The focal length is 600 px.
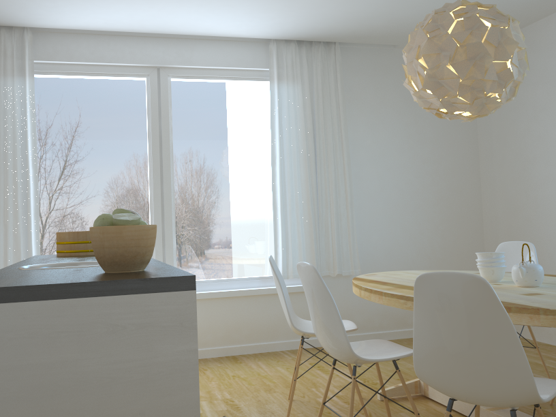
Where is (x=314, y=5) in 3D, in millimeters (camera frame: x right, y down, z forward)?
(272, -1515, 4473)

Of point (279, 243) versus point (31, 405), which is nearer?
point (31, 405)

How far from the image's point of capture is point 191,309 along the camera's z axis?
1601 millimetres

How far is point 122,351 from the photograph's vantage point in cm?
154

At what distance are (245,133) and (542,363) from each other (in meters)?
2.92

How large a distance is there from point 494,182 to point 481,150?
14.3 inches

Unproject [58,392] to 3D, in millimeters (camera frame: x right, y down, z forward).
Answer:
(-543, 457, 1495)

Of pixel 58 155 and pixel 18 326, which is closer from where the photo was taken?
pixel 18 326

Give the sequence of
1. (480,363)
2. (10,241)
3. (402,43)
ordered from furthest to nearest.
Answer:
(402,43) → (10,241) → (480,363)

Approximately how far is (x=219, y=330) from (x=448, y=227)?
237 centimetres

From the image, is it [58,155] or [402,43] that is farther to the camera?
[402,43]

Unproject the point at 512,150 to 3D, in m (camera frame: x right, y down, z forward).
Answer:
(2.10, -0.52, 5.46)

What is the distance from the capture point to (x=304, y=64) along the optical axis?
5339mm

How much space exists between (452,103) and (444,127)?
2829 millimetres

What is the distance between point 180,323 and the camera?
159cm

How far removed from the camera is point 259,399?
3785 millimetres

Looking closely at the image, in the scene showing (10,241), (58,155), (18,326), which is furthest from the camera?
(58,155)

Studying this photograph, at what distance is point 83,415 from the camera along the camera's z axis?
151 cm

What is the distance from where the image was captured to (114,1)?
4186 millimetres

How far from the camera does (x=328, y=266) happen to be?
5298 mm

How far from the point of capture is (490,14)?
118 inches

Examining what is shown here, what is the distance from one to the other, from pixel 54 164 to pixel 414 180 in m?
3.21

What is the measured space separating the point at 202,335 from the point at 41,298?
12.0 feet
